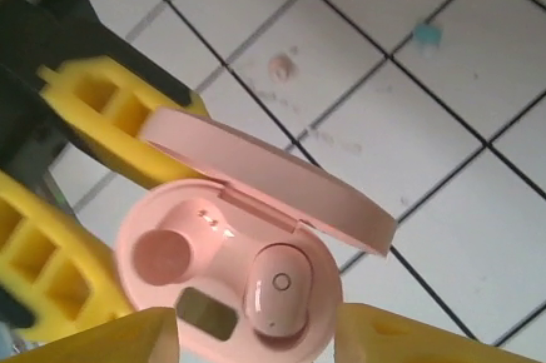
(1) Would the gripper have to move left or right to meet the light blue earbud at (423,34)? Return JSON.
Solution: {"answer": "right"}
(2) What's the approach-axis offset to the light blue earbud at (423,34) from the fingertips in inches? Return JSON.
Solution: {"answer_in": 12.4}
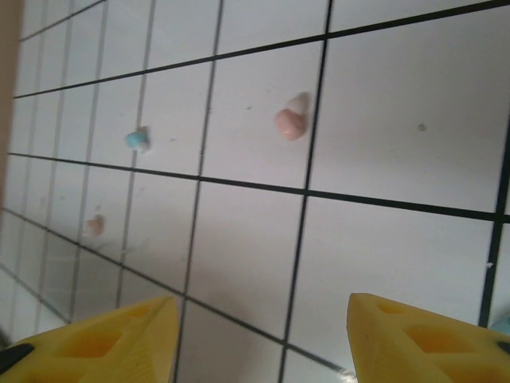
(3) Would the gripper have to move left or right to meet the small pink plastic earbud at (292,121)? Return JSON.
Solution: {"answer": "right"}
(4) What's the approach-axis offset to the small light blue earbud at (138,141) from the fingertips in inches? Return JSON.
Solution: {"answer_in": 8.9}
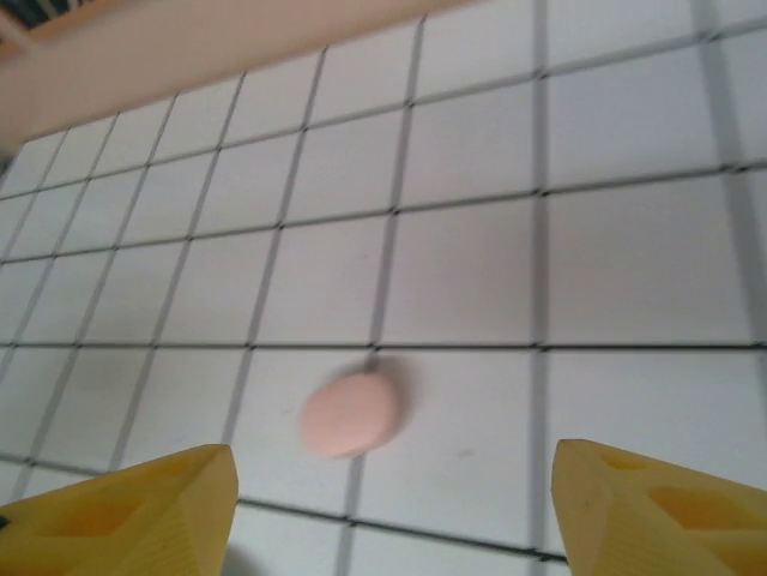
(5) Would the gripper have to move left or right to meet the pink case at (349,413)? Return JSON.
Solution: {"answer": "left"}
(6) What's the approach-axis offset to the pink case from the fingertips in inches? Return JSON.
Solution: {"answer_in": 5.3}
